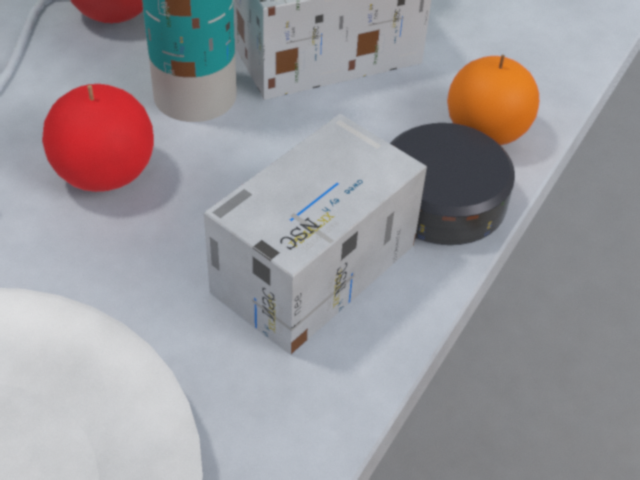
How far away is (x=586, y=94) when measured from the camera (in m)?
0.727

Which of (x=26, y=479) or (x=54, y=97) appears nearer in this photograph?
(x=26, y=479)

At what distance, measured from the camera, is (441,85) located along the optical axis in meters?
0.727

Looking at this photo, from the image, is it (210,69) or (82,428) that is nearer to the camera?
(82,428)

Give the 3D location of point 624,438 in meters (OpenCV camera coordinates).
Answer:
(0.472, 0.308, 1.515)

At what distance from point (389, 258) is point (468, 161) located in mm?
84

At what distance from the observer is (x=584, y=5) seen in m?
0.802

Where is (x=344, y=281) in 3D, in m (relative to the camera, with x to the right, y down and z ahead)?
(0.014, 0.024, 0.564)

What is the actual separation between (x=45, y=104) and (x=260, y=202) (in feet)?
0.777

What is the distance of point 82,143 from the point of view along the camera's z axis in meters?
0.595

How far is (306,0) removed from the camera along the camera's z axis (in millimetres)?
658

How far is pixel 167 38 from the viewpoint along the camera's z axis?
2.096 ft

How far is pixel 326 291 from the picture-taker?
552 mm

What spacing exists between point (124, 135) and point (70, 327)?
0.127m

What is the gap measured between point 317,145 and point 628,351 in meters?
1.195

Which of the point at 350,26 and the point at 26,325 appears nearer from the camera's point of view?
the point at 26,325

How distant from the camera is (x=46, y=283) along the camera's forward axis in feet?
1.935
